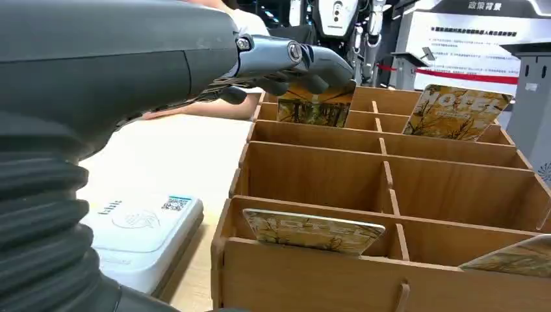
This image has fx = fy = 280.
* **card position in the image:** <312, 231>
